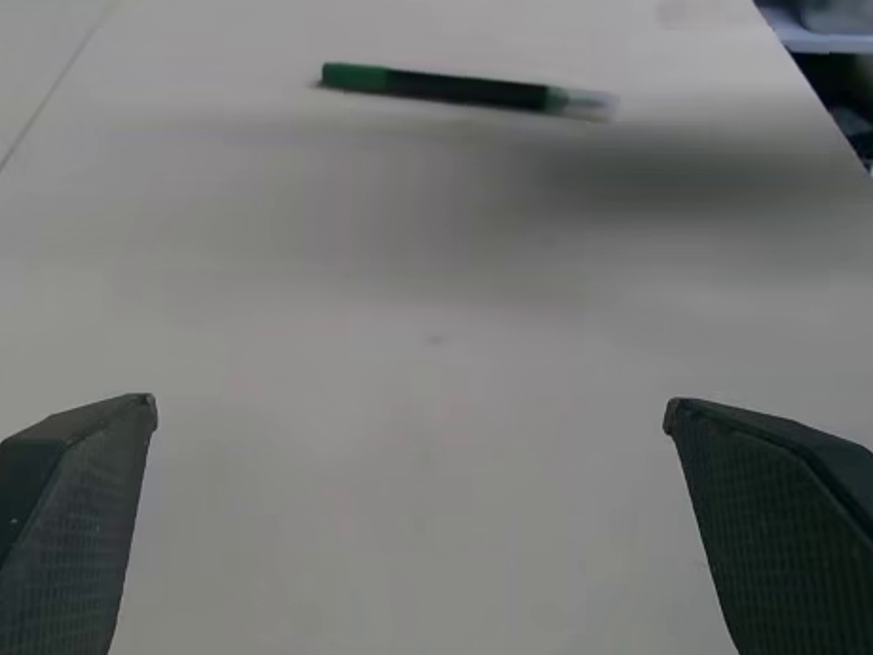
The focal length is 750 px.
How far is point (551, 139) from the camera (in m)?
0.33
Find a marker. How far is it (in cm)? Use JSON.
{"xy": [350, 76], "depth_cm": 36.4}
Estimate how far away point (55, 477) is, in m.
0.07
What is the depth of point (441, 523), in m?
0.20
